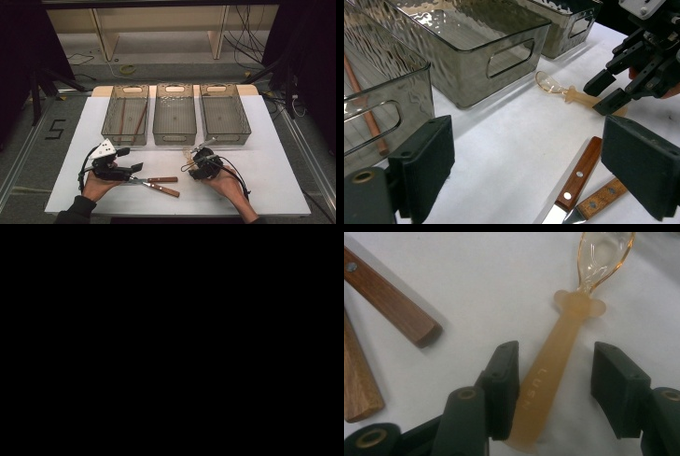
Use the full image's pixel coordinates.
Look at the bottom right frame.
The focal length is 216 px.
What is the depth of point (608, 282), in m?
0.119
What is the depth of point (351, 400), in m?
0.107
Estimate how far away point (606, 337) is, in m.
0.114
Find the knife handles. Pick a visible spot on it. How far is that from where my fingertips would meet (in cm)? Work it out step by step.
Where the fingertips would meet: at (553, 356), depth ≈ 11.2 cm
Knife handles: at (381, 299), depth ≈ 11.6 cm
Forward = object depth - fingertip depth = 11.6 - 11.2 = 0.4 cm
Right of the fingertips ≈ -9.3 cm
Down from the fingertips ≈ -3.0 cm
Straight-line distance = √(forward² + right² + down²) = √(0.4² + (-9.3)² + (-3.0)²) = 9.8 cm
